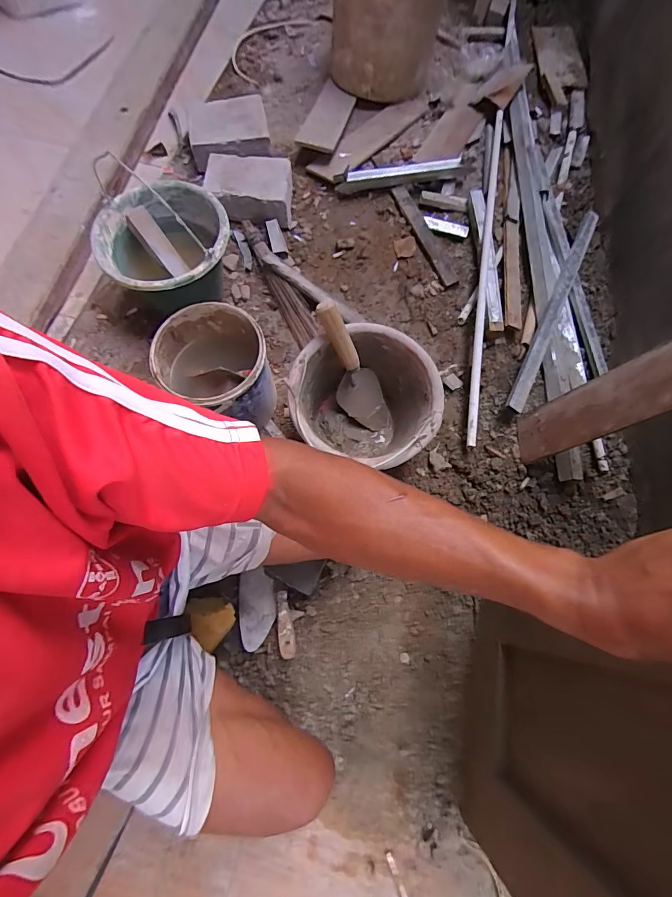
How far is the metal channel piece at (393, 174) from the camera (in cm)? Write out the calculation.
Edges: (335, 186), (467, 166)
True size ≈ 33.3 cm
Size in pixels = √((467 − 335)² + (186 − 166)²) = 134 px
Focal length ≈ 400 px
Distance = focal length × true size / size in pixels = 400 × 33.3 / 134 = 99.4 cm
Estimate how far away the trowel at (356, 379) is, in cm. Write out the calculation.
Edges: (326, 300), (373, 432)
True size ≈ 25.2 cm
Size in pixels = √((373 − 326)² + (432 − 300)²) = 140 px
Distance = focal length × true size / size in pixels = 400 × 25.2 / 140 = 72.0 cm
